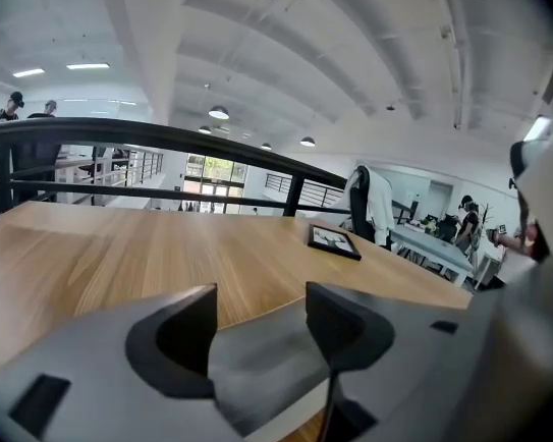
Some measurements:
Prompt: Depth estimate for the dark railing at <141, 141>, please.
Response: 341 millimeters

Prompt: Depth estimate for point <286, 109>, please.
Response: 4410 millimeters

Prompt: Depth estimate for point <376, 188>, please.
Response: 780 millimeters

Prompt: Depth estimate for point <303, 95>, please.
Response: 3588 millimeters

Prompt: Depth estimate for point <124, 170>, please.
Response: 1855 millimeters

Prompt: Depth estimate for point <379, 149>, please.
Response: 3991 millimeters

